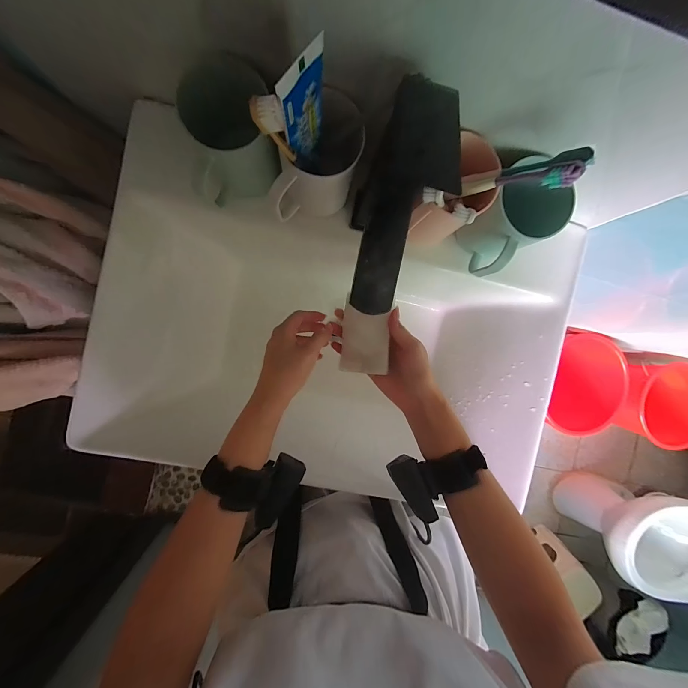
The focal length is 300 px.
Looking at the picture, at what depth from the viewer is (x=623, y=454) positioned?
150.9 cm

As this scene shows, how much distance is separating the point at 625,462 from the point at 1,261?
231.1 cm

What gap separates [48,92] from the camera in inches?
13.95

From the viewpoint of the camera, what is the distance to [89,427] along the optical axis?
368 mm

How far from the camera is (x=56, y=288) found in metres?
0.40

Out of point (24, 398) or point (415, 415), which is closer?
point (415, 415)

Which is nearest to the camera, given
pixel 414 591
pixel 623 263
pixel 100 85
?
pixel 414 591

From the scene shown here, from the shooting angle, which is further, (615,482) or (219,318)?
(615,482)

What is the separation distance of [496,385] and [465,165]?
1.009 ft

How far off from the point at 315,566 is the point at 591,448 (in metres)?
1.70

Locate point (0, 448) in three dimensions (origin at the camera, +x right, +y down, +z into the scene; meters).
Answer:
(-1.206, 0.366, 1.040)

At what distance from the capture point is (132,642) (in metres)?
0.21

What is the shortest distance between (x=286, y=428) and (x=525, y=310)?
395mm

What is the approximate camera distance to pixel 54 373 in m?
0.45

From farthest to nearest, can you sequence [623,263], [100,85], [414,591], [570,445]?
1. [570,445]
2. [623,263]
3. [100,85]
4. [414,591]

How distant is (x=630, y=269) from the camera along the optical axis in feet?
4.02

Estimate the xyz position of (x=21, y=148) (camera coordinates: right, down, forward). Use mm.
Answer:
(-394, -239, 362)

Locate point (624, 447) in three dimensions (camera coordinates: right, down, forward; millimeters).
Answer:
(1415, 524, 1494)

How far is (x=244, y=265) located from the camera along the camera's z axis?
0.49 m

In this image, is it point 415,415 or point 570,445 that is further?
point 570,445

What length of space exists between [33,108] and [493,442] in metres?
0.73

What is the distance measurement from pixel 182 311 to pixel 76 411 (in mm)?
183

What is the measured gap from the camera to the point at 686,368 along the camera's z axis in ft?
3.91
